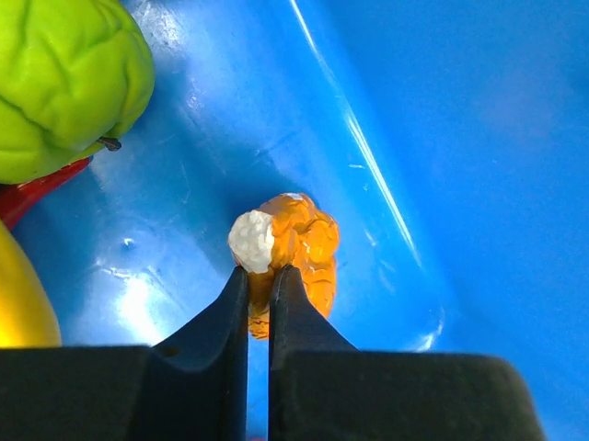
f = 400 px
<question>If you measured from the camera, would the spot at (333, 285) or the blue bin seen at (490, 184) be closer?</question>
<answer>the blue bin seen at (490, 184)</answer>
<question>Please estimate how far the blue bin seen at (490, 184) lies from the spot at (267, 141).</question>
<answer>93 mm</answer>
<question>The spot at (245, 307) nearer to the lens than the spot at (373, 118)? True or false?</question>
<answer>true</answer>
<question>How far is the spot at (358, 186) from me, looking through this camera?</question>
<answer>202 mm</answer>
